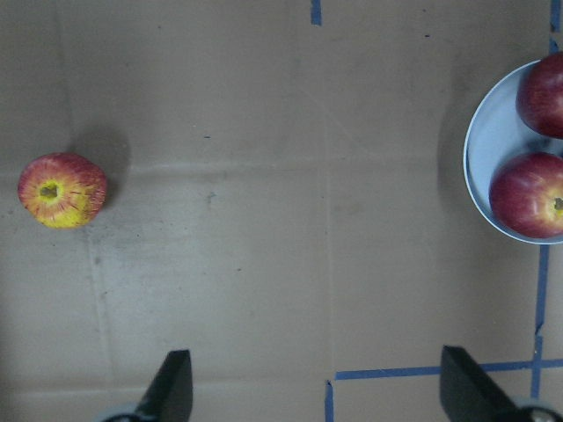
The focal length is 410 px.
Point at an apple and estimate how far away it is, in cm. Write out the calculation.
Location: (62, 186)
Opposite edges: (41, 222), (82, 157)
Apparent size = sqrt((82 - 41)^2 + (222 - 157)^2) = 77 px
Physical size: about 6.8 cm
Distance = focal length * physical size / apparent size = 410 * 6.8 / 77 = 36.2 cm
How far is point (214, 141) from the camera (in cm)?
41.6
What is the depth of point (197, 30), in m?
0.396
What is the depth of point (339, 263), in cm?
44.0
